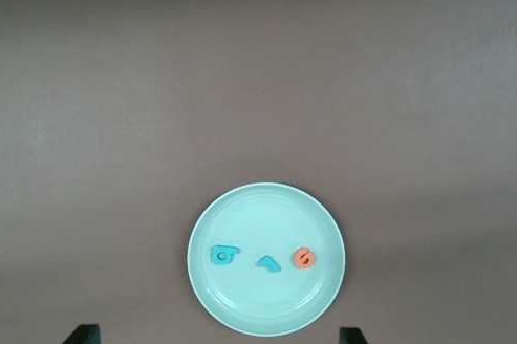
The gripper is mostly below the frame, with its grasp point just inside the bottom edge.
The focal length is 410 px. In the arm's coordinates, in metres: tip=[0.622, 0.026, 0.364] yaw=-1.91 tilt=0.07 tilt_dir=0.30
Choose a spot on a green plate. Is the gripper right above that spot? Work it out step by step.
Green plate: at (270, 307)
Spot straight below the gripper: (250, 216)
Offset right in the picture ~ 0.024 m
Offset up in the picture ~ -0.122 m
Picture right, in the arm's axes = (cos(yaw), sin(yaw)) = (cos(-1.91), sin(-1.91)) = (-0.333, -0.943)
Picture up, in the arm's axes = (-sin(yaw), cos(yaw)) = (0.943, -0.333)
Move = offset right * picture right + offset up * picture up = 0.024 * (-0.333, -0.943) + (-0.122) * (0.943, -0.333) = (-0.123, 0.018) m
Target = tip + move = (0.622, 0.026) + (-0.123, 0.018) = (0.499, 0.044) m
Length of the move = sqrt((-0.123)**2 + 0.018**2) = 0.124 m
Lined up (within 0.02 m)? 0.124 >= 0.02, so no
